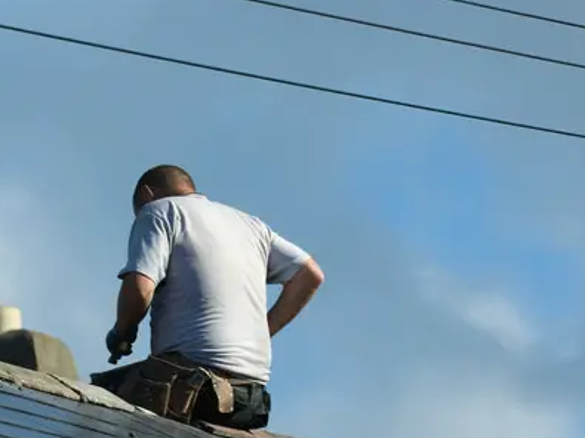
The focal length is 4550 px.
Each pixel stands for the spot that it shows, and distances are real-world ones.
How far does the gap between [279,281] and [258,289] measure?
955mm

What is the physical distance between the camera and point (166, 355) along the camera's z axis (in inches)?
945

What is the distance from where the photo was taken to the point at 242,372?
2391 centimetres

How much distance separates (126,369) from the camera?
24739 mm

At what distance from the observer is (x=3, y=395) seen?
74.1 ft

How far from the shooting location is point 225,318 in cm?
2362

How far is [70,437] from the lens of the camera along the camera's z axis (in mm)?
21028

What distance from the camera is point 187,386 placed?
23866 mm

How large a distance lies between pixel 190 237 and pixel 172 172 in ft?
2.36

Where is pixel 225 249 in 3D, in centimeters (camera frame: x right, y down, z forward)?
(-35, 16, 2376)

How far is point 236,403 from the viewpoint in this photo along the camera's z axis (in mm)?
23981

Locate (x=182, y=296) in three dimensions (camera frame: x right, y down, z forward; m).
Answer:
(-0.57, 0.40, 23.52)

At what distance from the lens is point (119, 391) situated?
974 inches

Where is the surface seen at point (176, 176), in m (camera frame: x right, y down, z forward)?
(-0.61, -0.22, 24.10)
